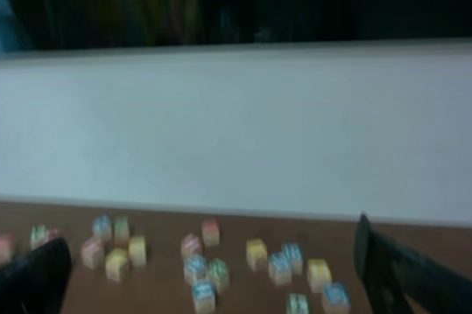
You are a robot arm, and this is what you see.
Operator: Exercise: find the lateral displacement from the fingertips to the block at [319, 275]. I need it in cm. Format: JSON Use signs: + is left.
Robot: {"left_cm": -17.9}
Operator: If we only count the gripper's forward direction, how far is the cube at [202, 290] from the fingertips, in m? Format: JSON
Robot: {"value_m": 0.235}
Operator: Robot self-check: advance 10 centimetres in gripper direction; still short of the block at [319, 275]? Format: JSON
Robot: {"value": true}
